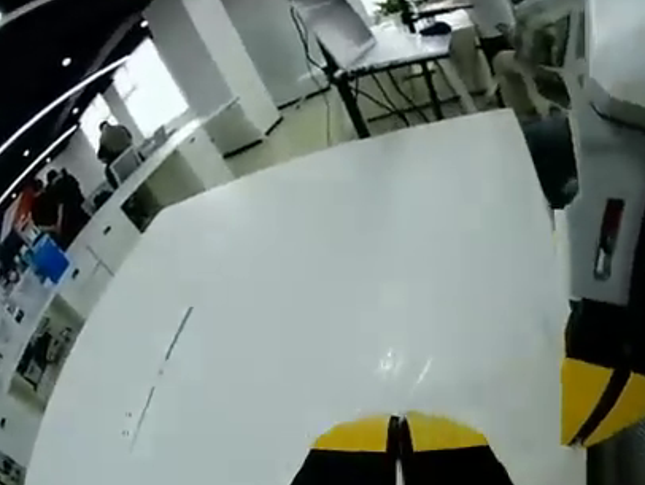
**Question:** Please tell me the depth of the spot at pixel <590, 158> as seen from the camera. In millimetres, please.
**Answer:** 76

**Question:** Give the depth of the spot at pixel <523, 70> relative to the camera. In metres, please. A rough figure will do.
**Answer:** 1.33

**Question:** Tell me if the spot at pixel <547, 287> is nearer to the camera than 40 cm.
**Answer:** yes

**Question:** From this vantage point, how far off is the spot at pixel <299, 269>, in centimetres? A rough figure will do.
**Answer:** 50

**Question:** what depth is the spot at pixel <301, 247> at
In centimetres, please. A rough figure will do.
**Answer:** 55

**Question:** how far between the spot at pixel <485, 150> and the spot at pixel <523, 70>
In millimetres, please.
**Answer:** 1324

